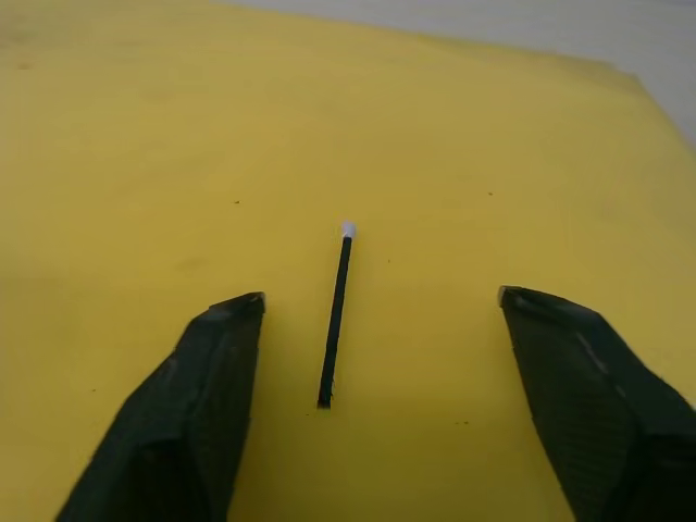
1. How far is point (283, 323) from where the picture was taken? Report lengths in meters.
0.105 m
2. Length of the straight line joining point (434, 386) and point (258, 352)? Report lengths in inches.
1.6 in
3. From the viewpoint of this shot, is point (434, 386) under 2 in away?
No
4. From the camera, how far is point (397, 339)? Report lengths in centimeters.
10.4 cm
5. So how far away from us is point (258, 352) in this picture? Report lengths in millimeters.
98 mm
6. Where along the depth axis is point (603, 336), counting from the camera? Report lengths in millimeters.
73 mm
